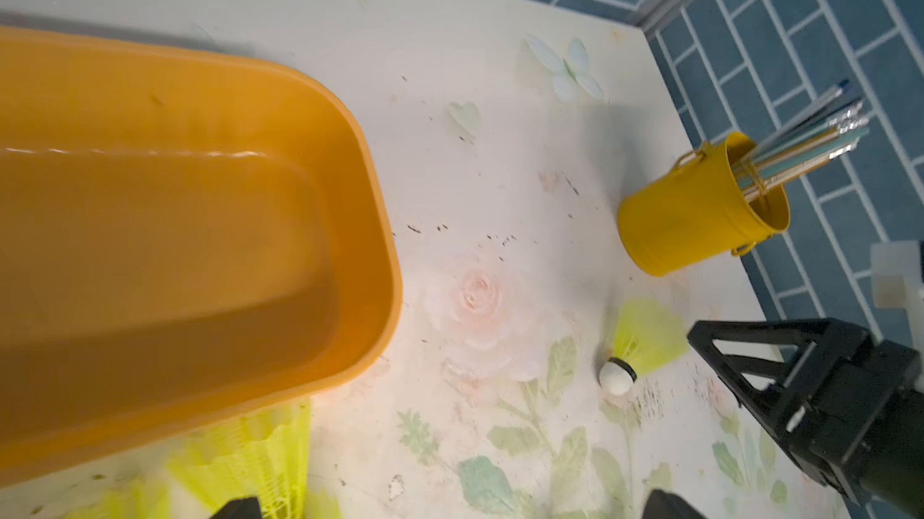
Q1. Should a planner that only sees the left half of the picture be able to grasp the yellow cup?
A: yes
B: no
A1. B

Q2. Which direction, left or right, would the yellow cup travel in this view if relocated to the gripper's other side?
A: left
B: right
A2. A

